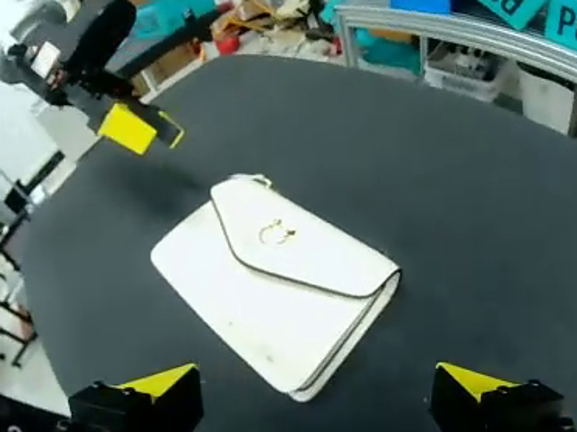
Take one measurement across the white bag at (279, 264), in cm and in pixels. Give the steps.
Physical span ≈ 13.2 cm
Endpoints: (222, 338), (317, 216)
Apparent span = √((317 - 222)² + (338 - 216)²) = 155 px
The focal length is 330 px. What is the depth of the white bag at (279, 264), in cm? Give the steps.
Distance from the camera = focal length · physical span / apparent span = 330 · 13.2 / 155 = 28.1 cm
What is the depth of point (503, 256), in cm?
29.1
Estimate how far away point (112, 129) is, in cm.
19.5
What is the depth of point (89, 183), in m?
0.53
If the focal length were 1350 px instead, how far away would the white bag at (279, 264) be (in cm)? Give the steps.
Distance from the camera = focal length · physical span / apparent span = 1350 · 13.2 / 155 = 115.0 cm
